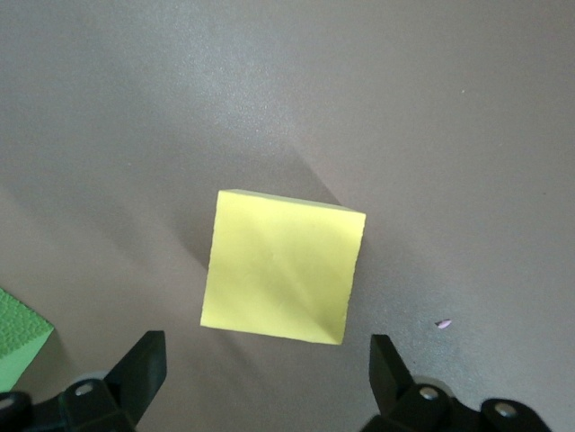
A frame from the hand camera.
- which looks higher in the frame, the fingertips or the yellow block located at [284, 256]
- The yellow block located at [284, 256].
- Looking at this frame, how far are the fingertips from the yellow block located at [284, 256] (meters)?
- 0.050 m.
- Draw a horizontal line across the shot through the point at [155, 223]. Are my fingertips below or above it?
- Below.
